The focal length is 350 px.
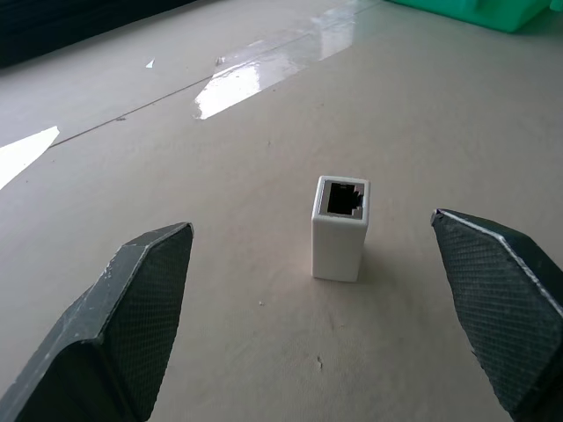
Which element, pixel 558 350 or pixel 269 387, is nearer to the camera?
pixel 558 350

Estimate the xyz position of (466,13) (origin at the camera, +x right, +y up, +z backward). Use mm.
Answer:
(174, 188, -322)

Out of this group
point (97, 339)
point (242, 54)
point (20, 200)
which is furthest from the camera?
point (242, 54)

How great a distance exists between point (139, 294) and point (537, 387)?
0.245 feet

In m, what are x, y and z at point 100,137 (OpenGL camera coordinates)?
(-0.129, 0.053, -0.245)

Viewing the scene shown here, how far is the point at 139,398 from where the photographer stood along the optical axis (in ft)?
0.22

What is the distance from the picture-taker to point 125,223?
189 millimetres

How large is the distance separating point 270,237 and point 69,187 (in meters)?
0.14

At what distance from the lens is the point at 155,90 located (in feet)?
0.93

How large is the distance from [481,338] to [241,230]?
12.1cm

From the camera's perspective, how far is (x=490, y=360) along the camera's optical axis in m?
0.07

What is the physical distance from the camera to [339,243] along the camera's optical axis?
127mm

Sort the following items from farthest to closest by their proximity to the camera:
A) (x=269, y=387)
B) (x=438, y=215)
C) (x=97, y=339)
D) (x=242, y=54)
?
(x=242, y=54) > (x=269, y=387) > (x=438, y=215) > (x=97, y=339)

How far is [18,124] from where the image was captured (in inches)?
10.35

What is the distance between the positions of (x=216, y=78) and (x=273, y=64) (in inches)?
2.02

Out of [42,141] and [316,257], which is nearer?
[316,257]

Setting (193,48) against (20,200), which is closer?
(20,200)

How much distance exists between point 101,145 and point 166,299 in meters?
0.20

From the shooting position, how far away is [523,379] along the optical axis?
0.06 m

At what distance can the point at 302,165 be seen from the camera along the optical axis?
0.21 metres

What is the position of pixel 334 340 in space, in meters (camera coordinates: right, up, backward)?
(0.021, -0.050, -0.135)

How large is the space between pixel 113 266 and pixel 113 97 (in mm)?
258

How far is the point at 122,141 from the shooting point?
240 millimetres
